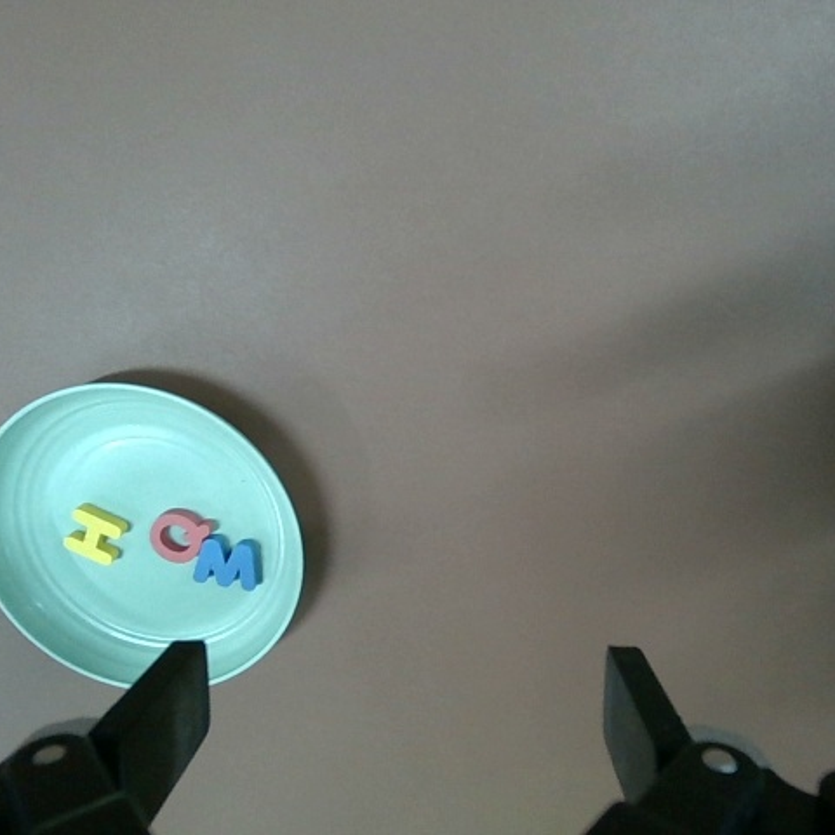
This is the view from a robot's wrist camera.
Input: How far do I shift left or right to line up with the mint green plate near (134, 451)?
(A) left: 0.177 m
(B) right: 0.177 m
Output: A
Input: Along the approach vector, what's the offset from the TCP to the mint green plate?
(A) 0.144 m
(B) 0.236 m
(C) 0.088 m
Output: B
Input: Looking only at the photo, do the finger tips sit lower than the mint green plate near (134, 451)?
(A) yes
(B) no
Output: A
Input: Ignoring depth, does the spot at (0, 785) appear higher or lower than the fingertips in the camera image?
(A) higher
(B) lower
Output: B
